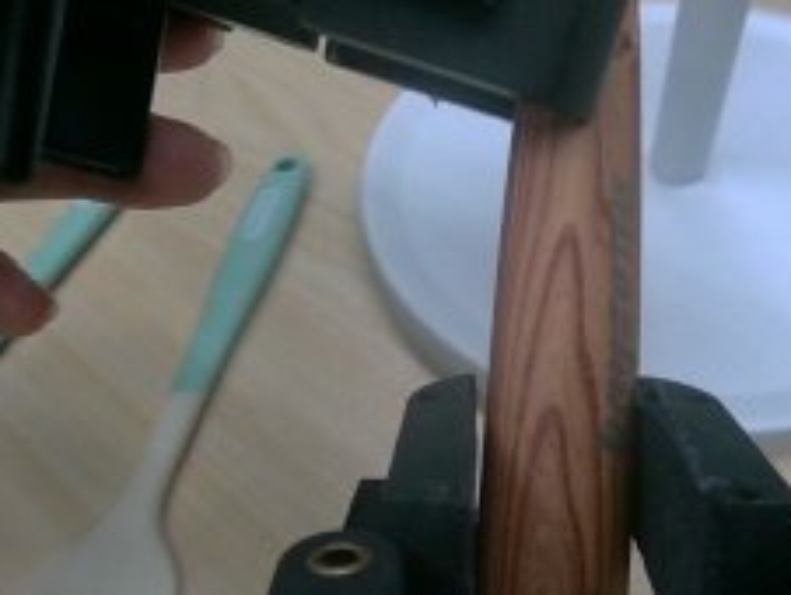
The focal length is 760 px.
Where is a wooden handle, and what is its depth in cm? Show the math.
Pixel: (561, 365)
Edge pixels: (494, 352), (634, 359)
Apparent span = sqrt((634 - 494)**2 + (359 - 352)**2) = 140 px
Real span ~ 1.7 cm
Depth = focal length * real span / apparent span = 760 * 1.7 / 140 = 9.2 cm
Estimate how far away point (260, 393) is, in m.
0.22
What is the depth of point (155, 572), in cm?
18.7
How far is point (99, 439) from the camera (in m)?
0.21
